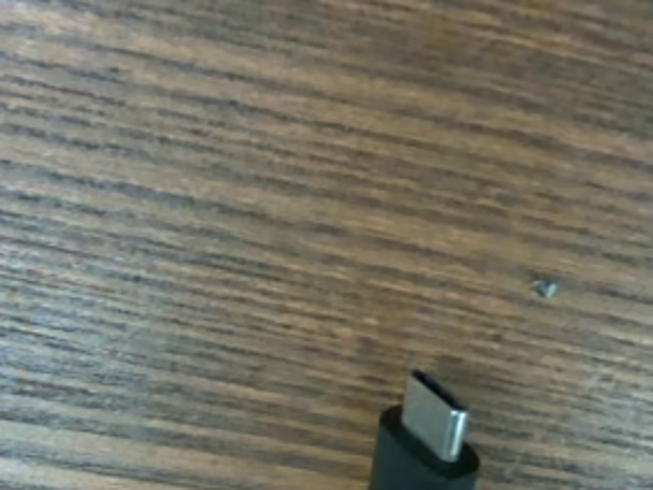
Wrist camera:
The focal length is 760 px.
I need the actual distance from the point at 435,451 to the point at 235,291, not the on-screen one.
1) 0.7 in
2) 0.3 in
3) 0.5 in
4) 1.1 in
4
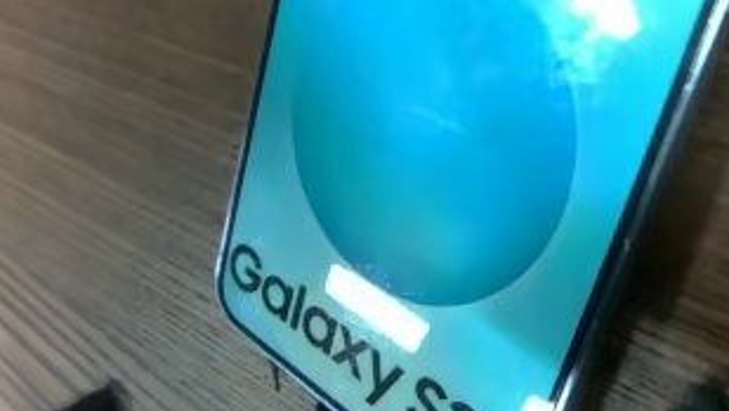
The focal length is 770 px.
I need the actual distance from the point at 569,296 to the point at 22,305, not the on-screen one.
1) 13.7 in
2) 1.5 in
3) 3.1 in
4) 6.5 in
4
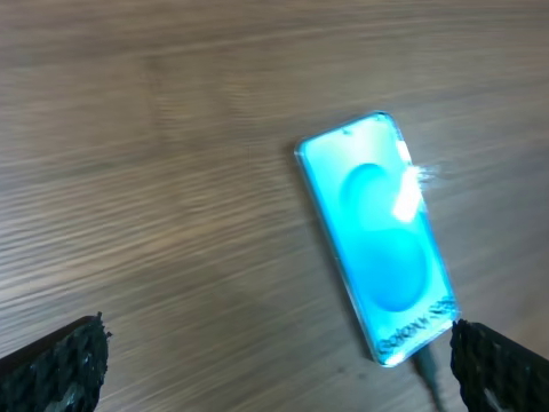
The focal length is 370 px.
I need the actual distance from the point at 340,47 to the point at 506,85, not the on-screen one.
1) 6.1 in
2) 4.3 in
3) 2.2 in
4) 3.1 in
1
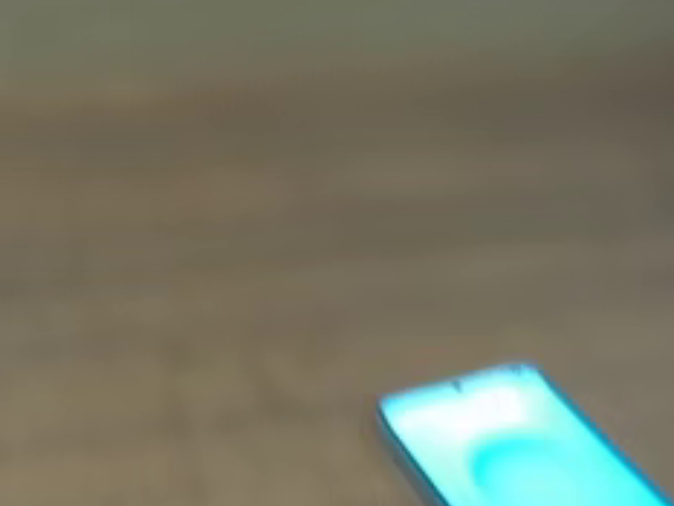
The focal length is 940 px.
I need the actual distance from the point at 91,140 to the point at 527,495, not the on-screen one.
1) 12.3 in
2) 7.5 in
1
